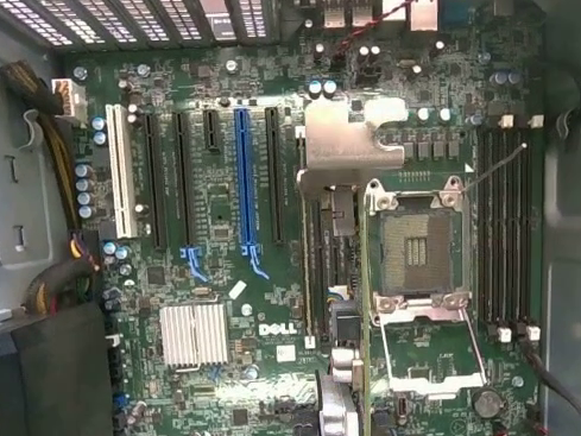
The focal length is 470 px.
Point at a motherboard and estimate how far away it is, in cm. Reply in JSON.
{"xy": [270, 263], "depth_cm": 32.7}
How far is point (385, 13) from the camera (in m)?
0.28
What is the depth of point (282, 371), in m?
0.34
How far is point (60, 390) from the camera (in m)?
0.25
